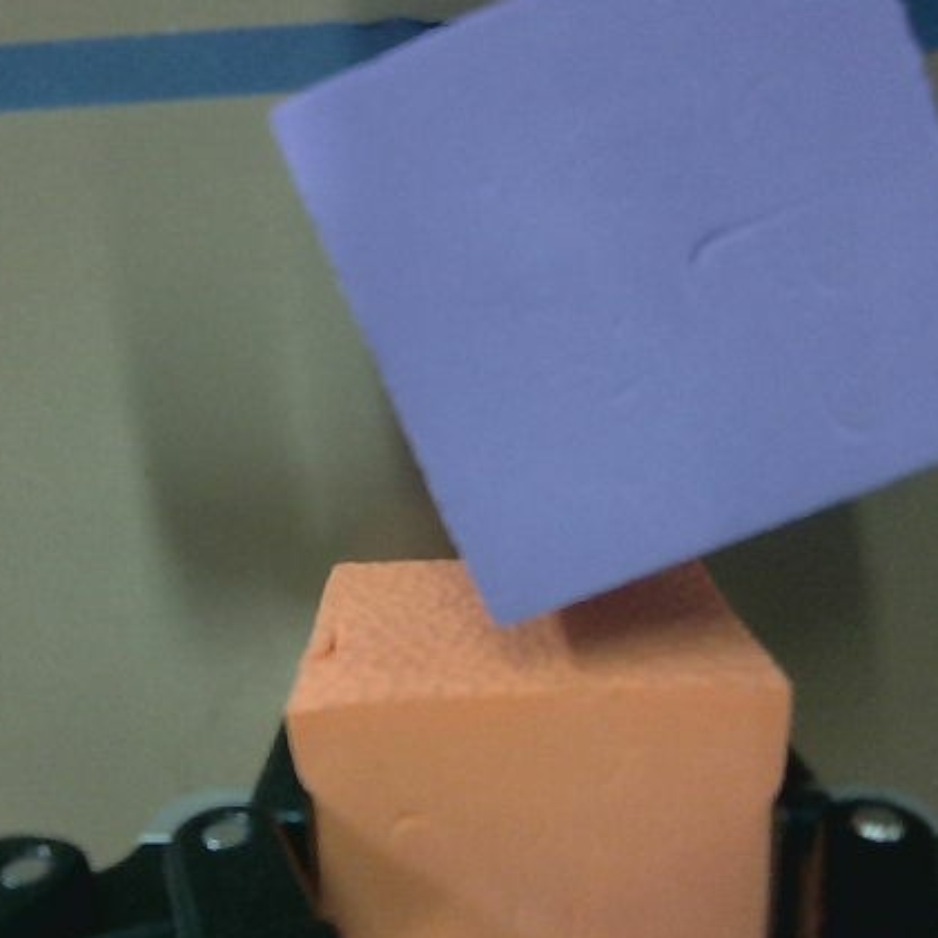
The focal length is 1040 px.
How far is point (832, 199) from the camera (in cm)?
10.2
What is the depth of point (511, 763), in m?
0.12
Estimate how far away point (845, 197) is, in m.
0.10
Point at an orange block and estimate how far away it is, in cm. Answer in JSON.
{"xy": [542, 792], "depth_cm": 11.6}
